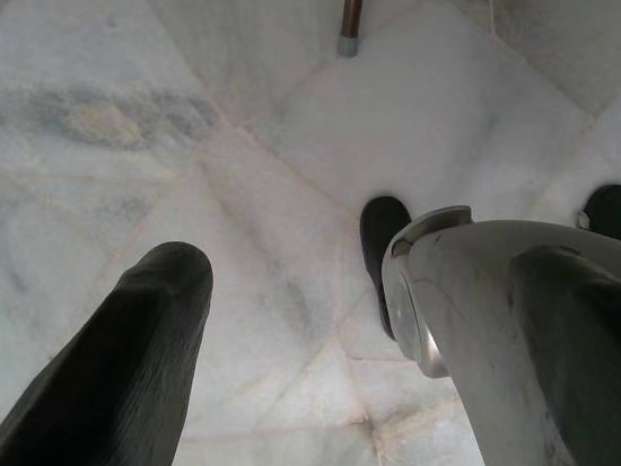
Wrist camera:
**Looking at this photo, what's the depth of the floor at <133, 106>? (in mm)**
576 millimeters

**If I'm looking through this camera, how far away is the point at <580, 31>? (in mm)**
535 millimeters

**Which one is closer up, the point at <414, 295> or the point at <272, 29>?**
the point at <414, 295>

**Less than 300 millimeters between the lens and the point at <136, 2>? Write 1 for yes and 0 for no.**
0

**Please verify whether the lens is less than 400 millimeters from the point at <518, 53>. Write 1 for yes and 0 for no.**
0

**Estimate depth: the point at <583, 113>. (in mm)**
542 millimeters

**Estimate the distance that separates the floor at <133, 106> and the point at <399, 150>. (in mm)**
330 millimeters

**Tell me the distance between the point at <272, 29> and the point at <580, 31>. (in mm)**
367 millimeters

